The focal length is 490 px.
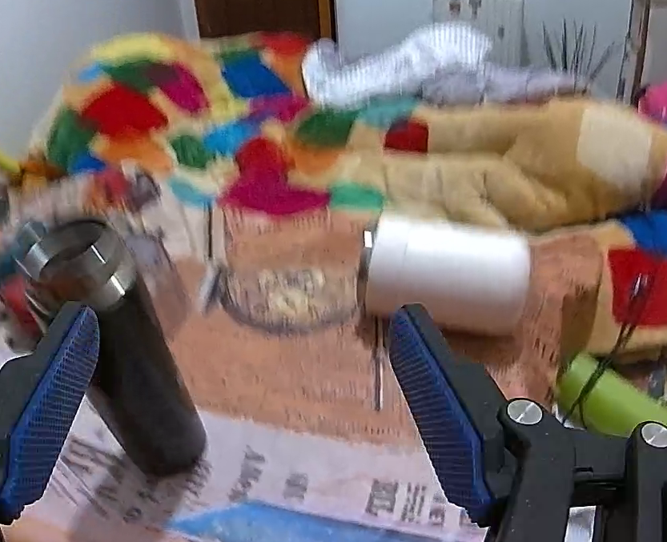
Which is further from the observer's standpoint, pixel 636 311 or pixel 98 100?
pixel 98 100

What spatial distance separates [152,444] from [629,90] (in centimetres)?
219.5

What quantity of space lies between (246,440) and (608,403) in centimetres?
40.8

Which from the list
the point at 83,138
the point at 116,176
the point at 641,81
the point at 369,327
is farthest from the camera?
the point at 641,81

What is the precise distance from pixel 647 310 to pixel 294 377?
482 millimetres

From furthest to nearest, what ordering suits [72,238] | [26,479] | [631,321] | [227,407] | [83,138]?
[83,138]
[631,321]
[227,407]
[72,238]
[26,479]

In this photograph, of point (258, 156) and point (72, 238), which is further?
point (258, 156)

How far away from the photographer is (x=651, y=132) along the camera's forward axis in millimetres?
642

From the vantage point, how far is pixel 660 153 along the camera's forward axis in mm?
631

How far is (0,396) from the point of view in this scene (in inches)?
2.87

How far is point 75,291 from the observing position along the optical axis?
21.2 cm

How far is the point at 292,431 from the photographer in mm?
371

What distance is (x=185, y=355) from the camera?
425 millimetres

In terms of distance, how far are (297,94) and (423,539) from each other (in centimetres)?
100.6

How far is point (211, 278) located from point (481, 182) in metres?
0.428

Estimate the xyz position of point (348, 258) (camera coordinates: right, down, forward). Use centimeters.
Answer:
(2.0, -1.6, 64.5)

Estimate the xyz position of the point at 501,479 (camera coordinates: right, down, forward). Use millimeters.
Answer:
(29, 35, 74)

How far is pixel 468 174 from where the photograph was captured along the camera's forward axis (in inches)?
28.34

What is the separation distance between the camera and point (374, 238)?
0.414 m

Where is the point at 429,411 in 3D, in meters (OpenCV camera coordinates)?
(0.020, 0.028, 0.096)

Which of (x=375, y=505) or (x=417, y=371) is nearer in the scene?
(x=417, y=371)

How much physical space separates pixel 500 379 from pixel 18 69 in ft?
6.160

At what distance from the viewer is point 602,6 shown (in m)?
1.762
